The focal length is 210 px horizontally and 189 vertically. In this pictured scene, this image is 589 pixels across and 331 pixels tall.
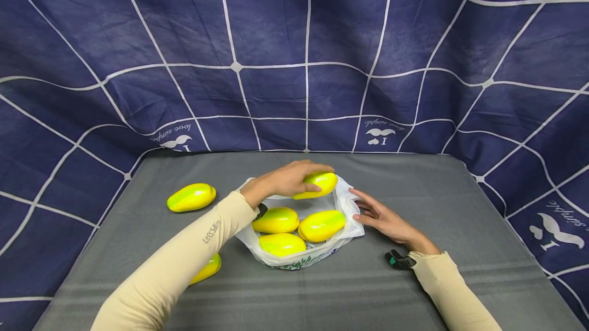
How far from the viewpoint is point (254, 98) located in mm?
515

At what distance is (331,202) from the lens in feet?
1.860

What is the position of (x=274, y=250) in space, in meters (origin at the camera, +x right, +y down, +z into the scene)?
(-0.048, 0.192, 0.432)

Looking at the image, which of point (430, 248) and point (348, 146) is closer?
point (430, 248)

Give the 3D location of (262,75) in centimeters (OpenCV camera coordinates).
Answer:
(-8.0, -22.0, 46.7)

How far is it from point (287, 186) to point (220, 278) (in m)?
0.271

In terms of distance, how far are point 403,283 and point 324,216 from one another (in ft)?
0.727

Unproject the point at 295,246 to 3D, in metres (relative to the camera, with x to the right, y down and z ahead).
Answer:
(-0.006, 0.186, 0.436)

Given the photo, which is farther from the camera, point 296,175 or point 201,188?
point 201,188

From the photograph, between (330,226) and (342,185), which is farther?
(342,185)

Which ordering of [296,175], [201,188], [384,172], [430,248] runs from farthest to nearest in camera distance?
[384,172] → [201,188] → [430,248] → [296,175]

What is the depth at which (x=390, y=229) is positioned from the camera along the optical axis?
1.433 feet

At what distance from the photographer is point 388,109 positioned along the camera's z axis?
0.553 metres

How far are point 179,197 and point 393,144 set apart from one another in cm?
64.3

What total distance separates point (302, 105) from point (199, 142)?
33.2cm

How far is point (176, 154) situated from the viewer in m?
0.656

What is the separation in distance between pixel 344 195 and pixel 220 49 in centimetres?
44.0

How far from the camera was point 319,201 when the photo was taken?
0.571 meters

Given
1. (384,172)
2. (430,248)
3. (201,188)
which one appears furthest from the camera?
(384,172)

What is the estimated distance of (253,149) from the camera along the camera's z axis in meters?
0.694

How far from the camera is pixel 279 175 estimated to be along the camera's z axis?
35.8cm

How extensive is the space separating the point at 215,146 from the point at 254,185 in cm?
37.6

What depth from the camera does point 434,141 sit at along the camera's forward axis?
2.137 feet
